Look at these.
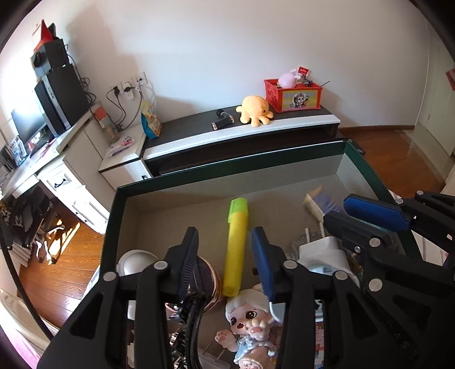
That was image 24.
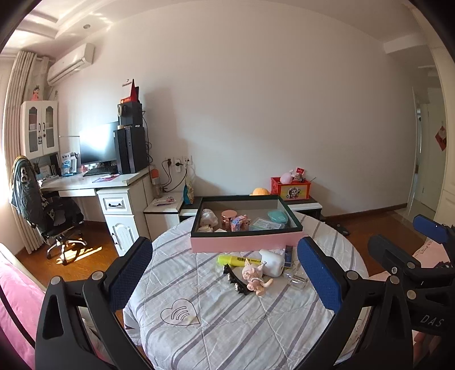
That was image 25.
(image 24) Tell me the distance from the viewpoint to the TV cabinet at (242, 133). Roughly 33.5in from the viewpoint.
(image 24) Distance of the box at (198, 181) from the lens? Around 7.3in.
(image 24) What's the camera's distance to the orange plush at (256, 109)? Somewhere near 33.4in.
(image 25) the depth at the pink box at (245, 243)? Its depth is about 16.2in.
